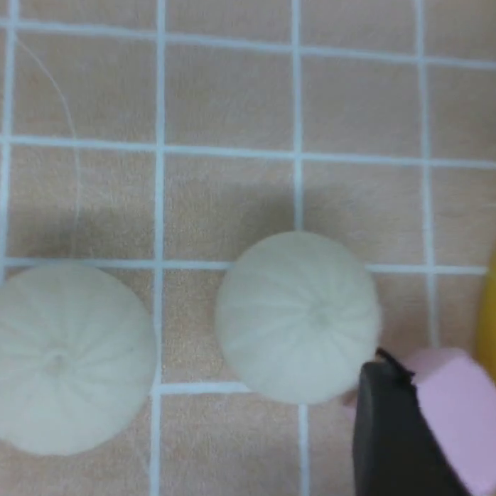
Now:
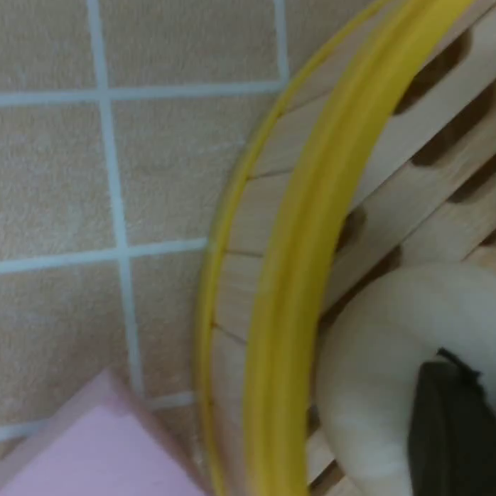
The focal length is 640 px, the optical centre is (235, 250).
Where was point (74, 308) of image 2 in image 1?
[396, 303]
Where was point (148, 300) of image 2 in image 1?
[445, 306]
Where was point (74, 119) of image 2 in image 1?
[407, 176]
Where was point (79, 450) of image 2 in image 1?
[442, 381]
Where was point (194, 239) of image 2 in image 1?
[478, 267]
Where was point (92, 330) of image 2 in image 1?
[406, 321]
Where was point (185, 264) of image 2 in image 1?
[471, 284]
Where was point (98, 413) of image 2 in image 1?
[454, 360]
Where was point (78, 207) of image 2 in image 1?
[404, 234]
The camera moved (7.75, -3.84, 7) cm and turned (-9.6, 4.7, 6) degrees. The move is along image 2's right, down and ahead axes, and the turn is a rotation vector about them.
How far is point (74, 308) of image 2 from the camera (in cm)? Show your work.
Same point in image 1: (396, 303)
Lens distortion: small
Corrected for the turn = (396, 303) rotated by (9.6, -4.7, -6) degrees = (340, 181)
Shift in x = 340 - 74 = 266 px
Pixels from centre = 340 - 235 = 105 px
Depth = (focal length * move right - pixels from centre * move ahead) / shift = (640 * 7.75 - 105 * 7) / 266 = (4960 - 735) / 266 = 4225 / 266 = 15.9 cm
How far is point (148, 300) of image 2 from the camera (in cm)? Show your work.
Same point in image 1: (445, 306)
Lens distortion: small
Corrected for the turn = (445, 306) rotated by (9.6, -4.7, -6) degrees = (388, 179)
Shift in x = 388 - 148 = 240 px
Pixels from centre = 388 - 235 = 153 px
Depth = (focal length * move right - pixels from centre * move ahead) / shift = (640 * 7.75 - 153 * 7) / 240 = (4960 - 1071) / 240 = 3889 / 240 = 16.2 cm
